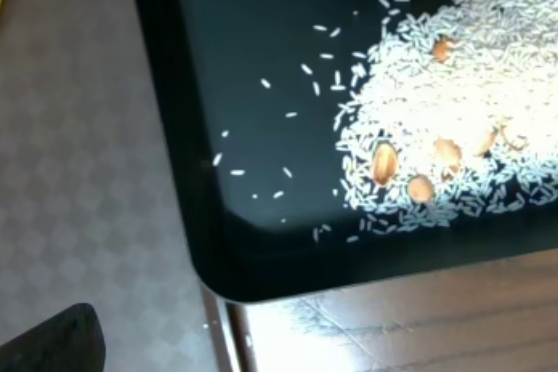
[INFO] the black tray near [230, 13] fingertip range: 20.1 cm.
